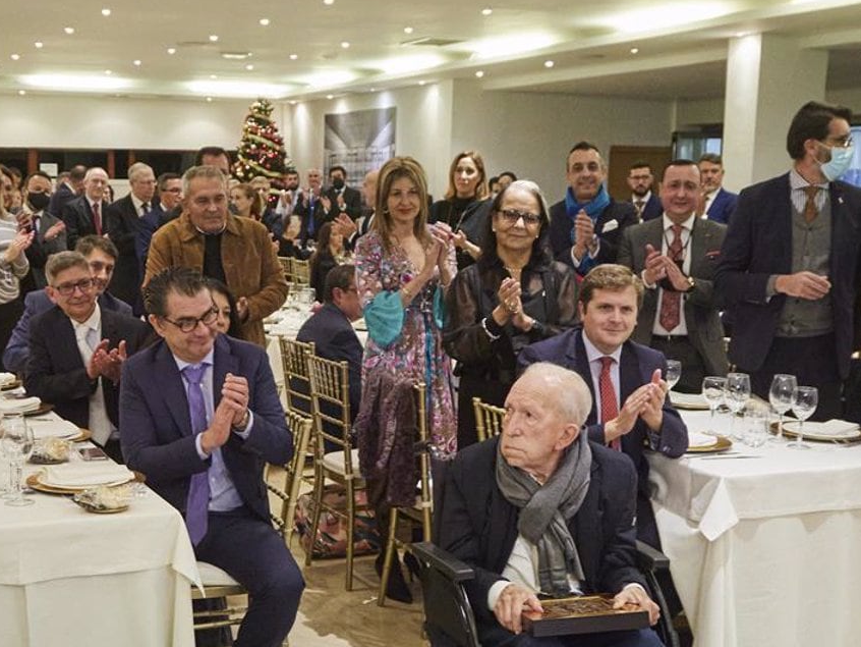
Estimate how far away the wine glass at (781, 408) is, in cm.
415.6
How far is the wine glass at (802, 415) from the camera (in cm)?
414.8
